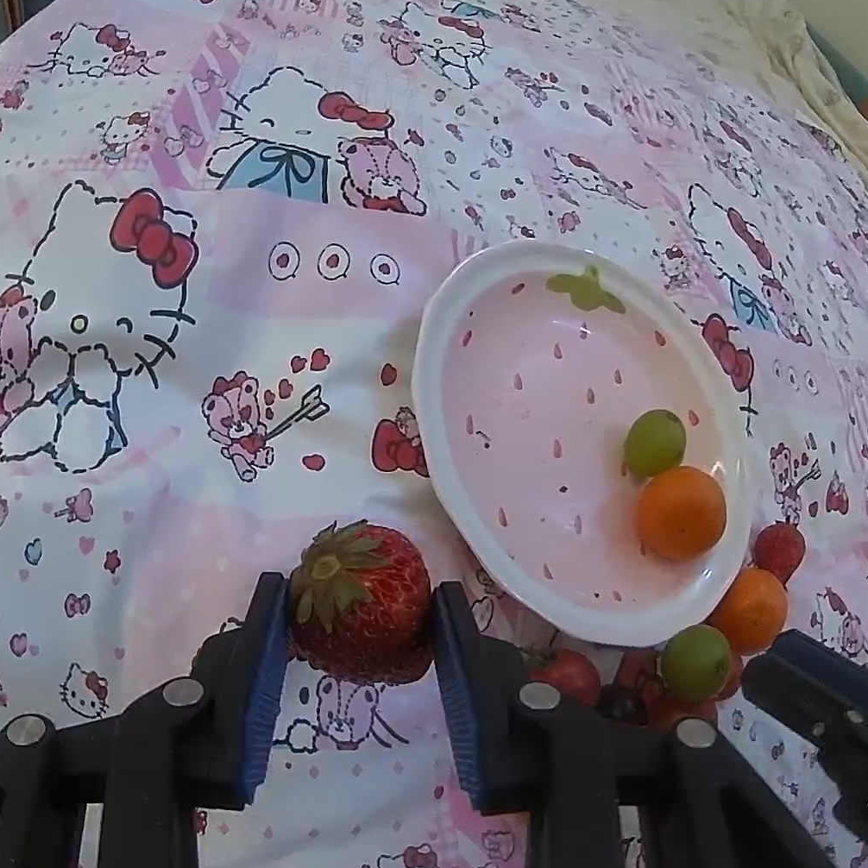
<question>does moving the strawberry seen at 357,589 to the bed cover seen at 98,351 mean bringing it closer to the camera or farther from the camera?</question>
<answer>farther</answer>
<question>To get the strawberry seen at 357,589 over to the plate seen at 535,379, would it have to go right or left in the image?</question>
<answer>right</answer>
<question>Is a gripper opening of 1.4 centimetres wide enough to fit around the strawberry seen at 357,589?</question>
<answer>no</answer>
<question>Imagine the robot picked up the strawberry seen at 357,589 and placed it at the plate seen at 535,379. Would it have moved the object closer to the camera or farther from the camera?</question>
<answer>farther</answer>
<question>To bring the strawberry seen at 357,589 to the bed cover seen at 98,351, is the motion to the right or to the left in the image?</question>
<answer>left</answer>
